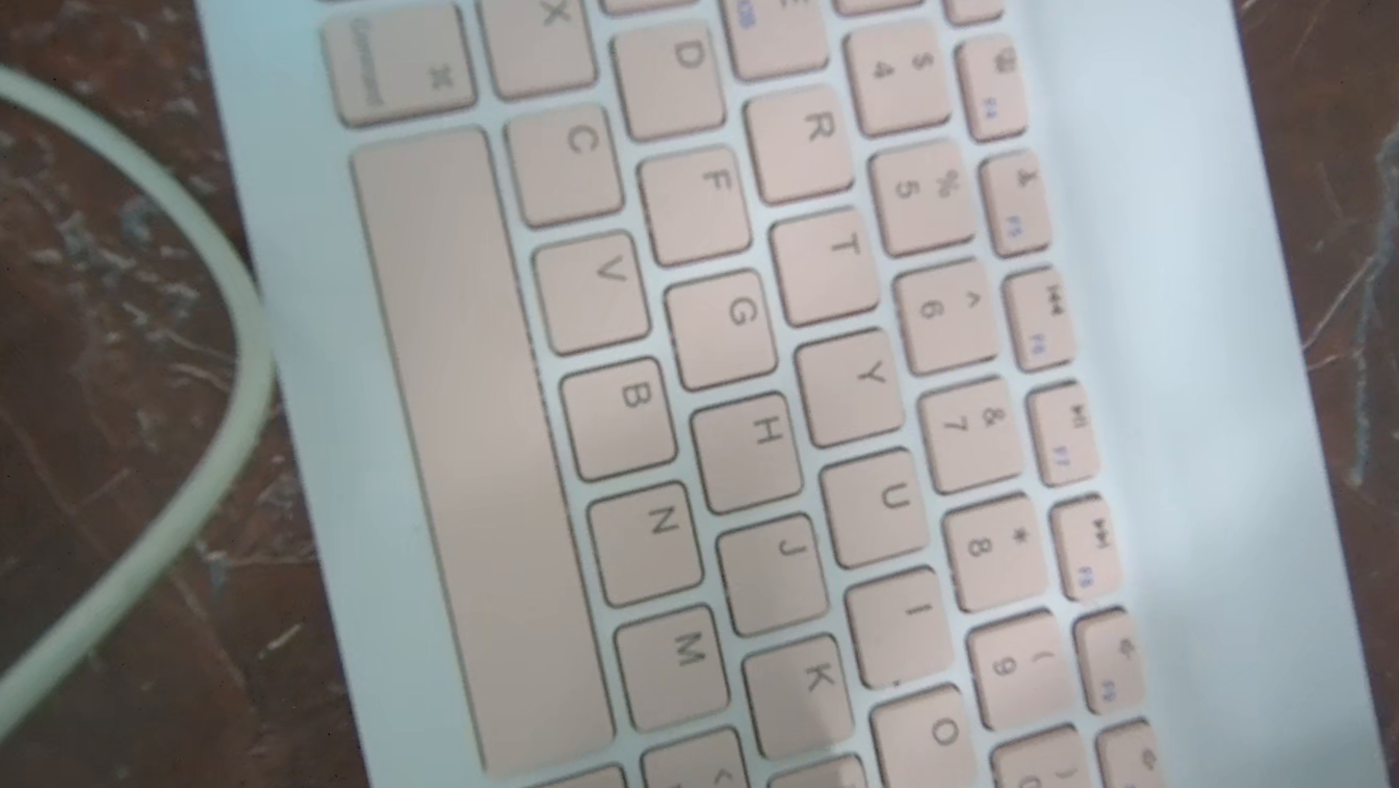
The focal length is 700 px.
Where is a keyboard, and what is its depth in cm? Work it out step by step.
Location: (743, 151)
Opposite edges: (319, 547), (1298, 348)
Span in the image = √((1298 - 319)² + (547 - 348)²) = 999 px
True span ≈ 15.7 cm
Distance from the camera = focal length × true span / span in the image = 700 × 15.7 / 999 = 11.0 cm
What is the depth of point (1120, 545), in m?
0.111
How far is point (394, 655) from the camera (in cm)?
9.8
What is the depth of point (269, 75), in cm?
9.7
